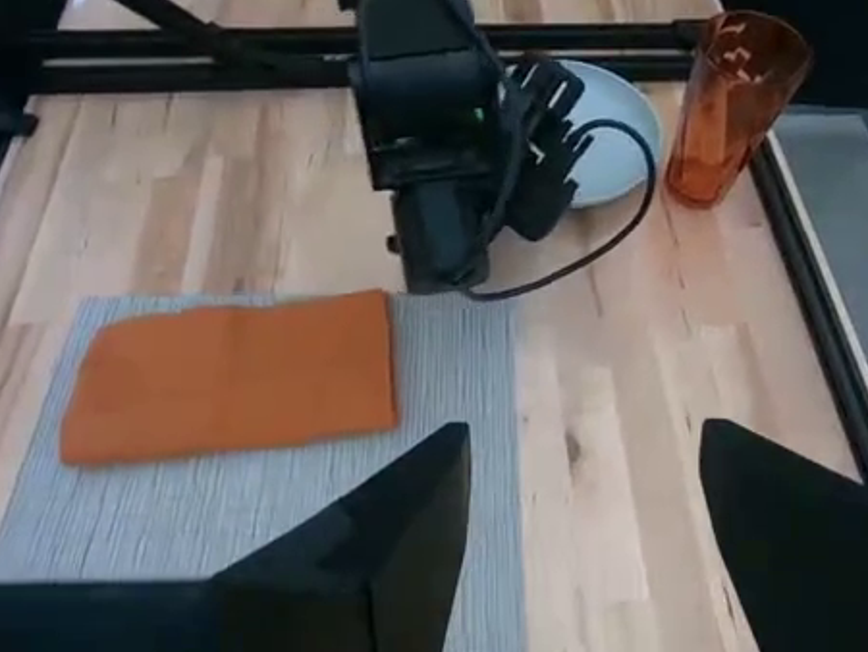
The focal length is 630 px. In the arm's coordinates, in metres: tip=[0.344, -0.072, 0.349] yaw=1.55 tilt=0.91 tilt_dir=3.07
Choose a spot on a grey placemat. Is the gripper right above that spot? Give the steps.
Grey placemat: at (155, 521)
Spot straight below the gripper: (509, 640)
Error right in the image ~ -0.249 m
Error up in the image ~ 0.072 m
Image right, in the arm's axes = (cos(yaw), sin(yaw)) = (cos(1.55), sin(1.55)) = (0.021, 1.000)
Image up, in the arm's axes = (-sin(yaw), cos(yaw)) = (-1.000, 0.021)
Move = error right * image right + error up * image up = -0.249 * (0.021, 1.000) + 0.072 * (-1.000, 0.021) = (-0.077, -0.247) m
Goal = tip + move = (0.344, -0.072) + (-0.077, -0.247) = (0.267, -0.319) m
Distance to move = sqrt((-0.077)**2 + (-0.247)**2) = 0.259 m
Lined up (within 0.02 m)? 0.259 >= 0.02, so no
